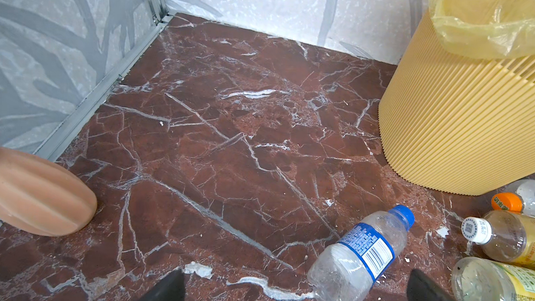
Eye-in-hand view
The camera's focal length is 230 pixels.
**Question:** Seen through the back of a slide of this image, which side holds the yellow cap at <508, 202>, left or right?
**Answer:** Left.

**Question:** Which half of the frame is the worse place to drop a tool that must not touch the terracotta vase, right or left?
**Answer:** Left.

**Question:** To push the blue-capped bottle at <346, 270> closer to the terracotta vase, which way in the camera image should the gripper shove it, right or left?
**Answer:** Left.

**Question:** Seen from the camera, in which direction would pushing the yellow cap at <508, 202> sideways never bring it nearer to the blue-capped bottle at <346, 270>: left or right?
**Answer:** Right.

